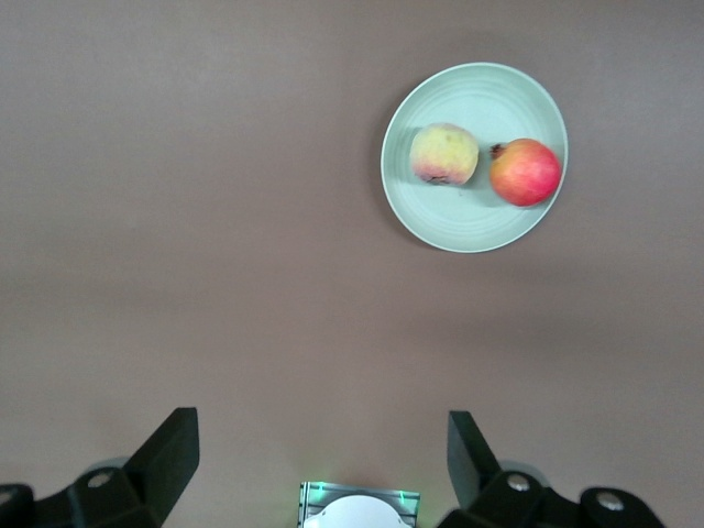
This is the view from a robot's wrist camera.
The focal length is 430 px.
To look directly at the red fruit at (524, 171), should a person sharing the camera's viewpoint turn left or right? Right.
Which word should go in the gap of 'in real life, the green plate at (490, 99) is ___ than the red fruit at (524, 171)', smaller or bigger? Bigger.
If the camera wanted to lean toward the red fruit at (524, 171), which way would it lean, left or right? Right.
